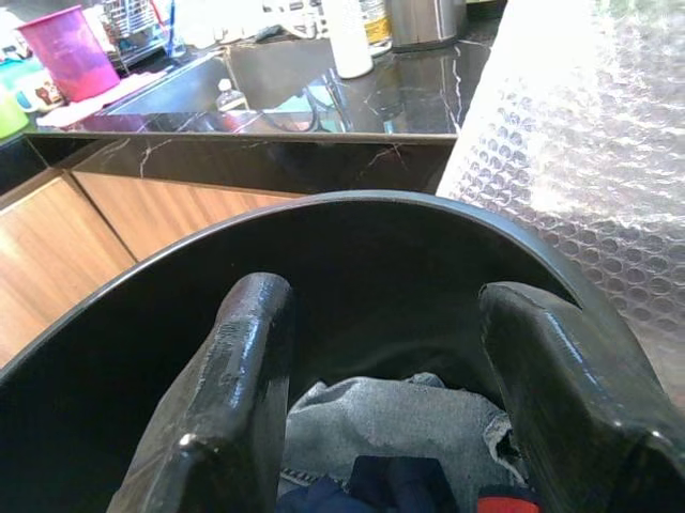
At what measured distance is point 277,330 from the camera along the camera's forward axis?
0.08 metres

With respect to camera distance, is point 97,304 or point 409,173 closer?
point 97,304

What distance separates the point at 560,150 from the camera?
19.6cm

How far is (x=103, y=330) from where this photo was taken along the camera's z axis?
27.0cm

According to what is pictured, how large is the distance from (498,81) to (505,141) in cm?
3.0

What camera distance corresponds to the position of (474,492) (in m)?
0.24

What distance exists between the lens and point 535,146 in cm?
20.3

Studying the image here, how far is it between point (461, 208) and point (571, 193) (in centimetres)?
5.7

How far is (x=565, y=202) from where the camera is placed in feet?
0.66

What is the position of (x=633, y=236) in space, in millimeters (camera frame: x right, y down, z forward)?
(122, -8, 184)

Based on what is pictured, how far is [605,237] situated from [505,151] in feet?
0.20

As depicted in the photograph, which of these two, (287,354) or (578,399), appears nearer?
(578,399)

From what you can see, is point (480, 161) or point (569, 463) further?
point (480, 161)

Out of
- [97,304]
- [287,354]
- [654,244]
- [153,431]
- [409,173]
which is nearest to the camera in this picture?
[153,431]

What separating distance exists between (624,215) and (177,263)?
0.792ft

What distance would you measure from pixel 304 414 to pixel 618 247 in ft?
0.73

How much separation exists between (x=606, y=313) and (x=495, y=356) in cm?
6.8

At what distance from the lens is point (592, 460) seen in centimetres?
6.0

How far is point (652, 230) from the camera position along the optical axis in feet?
0.59

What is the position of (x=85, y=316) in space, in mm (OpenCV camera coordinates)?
(-157, 36, 261)

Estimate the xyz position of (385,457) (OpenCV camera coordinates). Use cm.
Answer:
(2.5, 12.5, 26.9)

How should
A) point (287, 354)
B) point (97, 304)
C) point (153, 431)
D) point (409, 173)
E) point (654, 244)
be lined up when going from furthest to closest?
point (409, 173)
point (97, 304)
point (654, 244)
point (287, 354)
point (153, 431)

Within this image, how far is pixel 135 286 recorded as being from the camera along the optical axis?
26.9 cm
